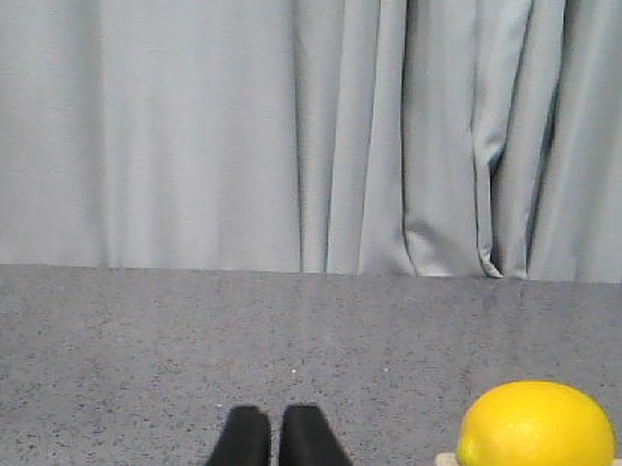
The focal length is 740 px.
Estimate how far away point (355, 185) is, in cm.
72.3
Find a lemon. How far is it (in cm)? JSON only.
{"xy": [540, 444], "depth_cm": 37.2}
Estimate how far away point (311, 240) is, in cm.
75.7
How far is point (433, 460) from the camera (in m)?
0.469
